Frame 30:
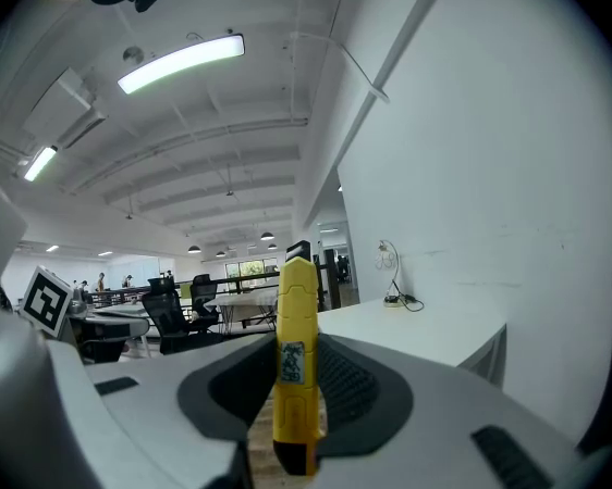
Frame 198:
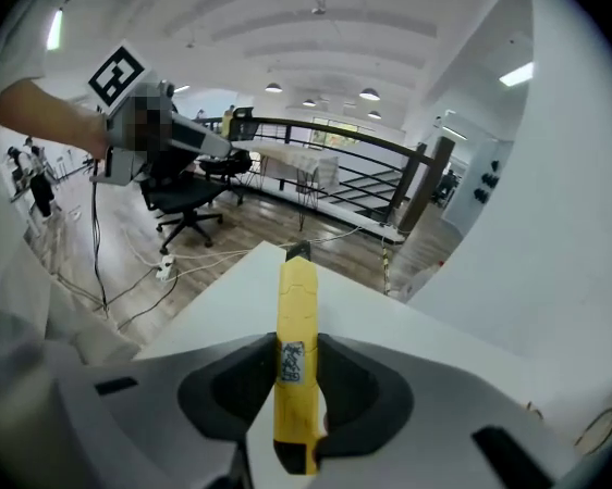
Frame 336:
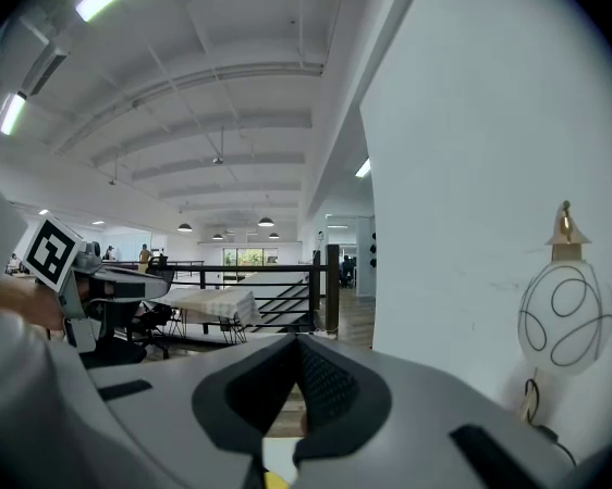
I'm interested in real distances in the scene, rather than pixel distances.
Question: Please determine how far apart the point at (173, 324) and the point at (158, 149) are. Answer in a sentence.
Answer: It comes to 4.21 m.

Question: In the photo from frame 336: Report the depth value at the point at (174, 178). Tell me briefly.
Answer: 4.26 m, roughly.

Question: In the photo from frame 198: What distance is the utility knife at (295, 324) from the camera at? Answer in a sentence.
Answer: The camera is 0.10 m from the utility knife at (295, 324).

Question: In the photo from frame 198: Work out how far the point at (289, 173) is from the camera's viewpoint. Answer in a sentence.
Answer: It's about 1.98 m away.

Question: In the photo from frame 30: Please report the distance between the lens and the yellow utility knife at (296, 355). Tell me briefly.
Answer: Estimated at 0.10 m.

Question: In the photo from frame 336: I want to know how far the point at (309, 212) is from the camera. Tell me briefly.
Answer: 3.80 m, roughly.

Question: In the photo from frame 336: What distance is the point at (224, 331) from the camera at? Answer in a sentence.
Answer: I'd say 2.00 m.

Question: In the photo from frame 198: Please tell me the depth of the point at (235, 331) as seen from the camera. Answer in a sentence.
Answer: It's about 0.15 m away.

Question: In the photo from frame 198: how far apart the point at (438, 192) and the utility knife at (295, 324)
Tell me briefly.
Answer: Just about 5.71 m.

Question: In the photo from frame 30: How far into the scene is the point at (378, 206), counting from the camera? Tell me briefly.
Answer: 1.21 m, roughly.

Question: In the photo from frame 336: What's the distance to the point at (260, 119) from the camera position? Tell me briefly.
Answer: About 2.66 m from the camera.

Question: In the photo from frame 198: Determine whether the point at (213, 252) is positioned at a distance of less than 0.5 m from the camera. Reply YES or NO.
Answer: NO

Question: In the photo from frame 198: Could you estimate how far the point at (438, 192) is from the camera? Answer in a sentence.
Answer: The point at (438, 192) sits about 4.01 m away.

